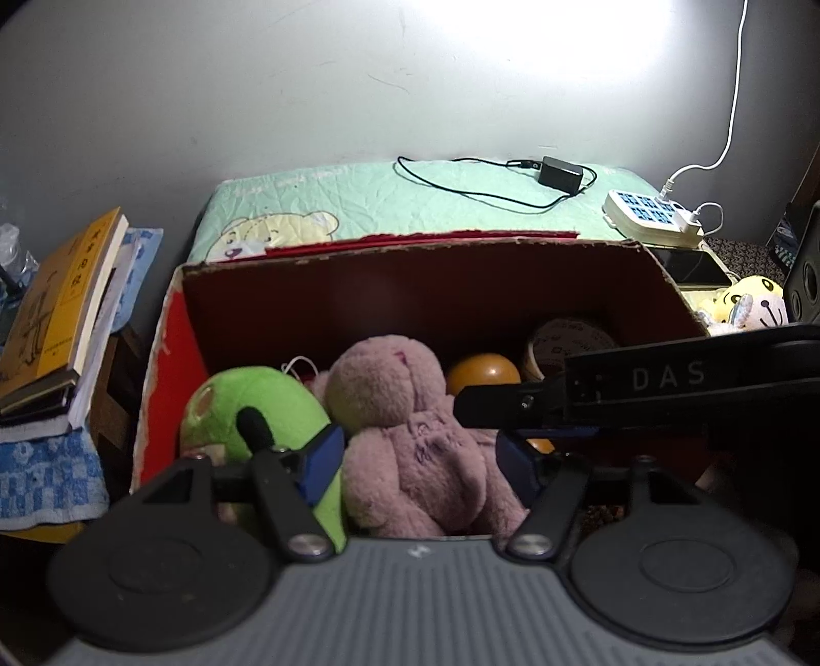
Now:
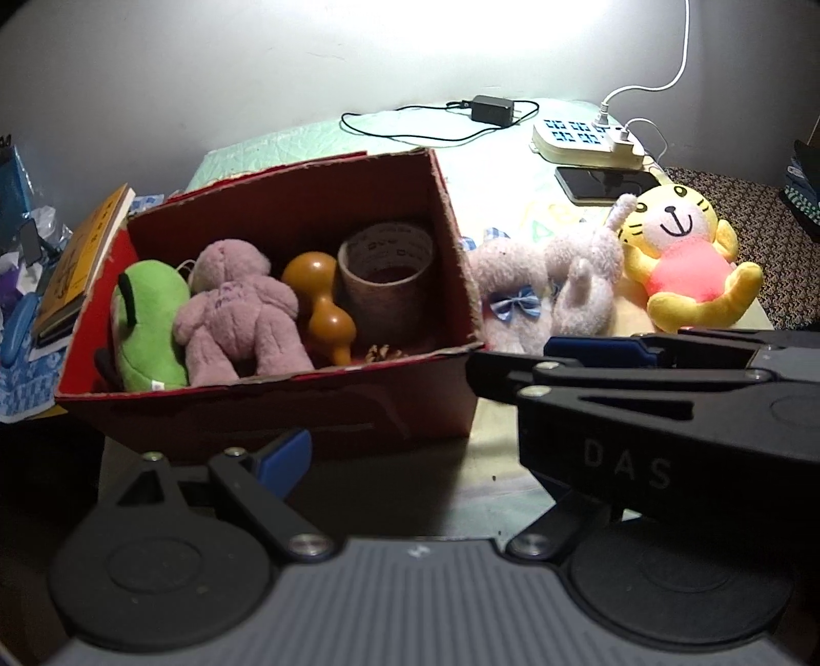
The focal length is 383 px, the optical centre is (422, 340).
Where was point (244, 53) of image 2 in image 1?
[294, 60]
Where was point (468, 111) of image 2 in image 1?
[532, 172]
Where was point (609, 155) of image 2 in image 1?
[678, 235]
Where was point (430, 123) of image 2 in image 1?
[500, 181]
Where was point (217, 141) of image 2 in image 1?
[234, 168]
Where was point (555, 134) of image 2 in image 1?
[634, 211]
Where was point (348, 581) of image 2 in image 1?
on the gripper
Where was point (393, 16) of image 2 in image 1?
[472, 53]
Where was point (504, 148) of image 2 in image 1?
[583, 220]
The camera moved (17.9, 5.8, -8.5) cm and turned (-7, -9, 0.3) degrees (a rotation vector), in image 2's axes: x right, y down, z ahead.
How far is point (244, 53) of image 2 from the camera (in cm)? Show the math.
Same point in image 1: (294, 60)
Lens distortion: too large to triangulate
Depth ≈ 44.2 cm
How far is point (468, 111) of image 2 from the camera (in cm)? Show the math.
Same point in image 1: (532, 172)
Lens distortion: too large to triangulate
Depth ≈ 57.8 cm
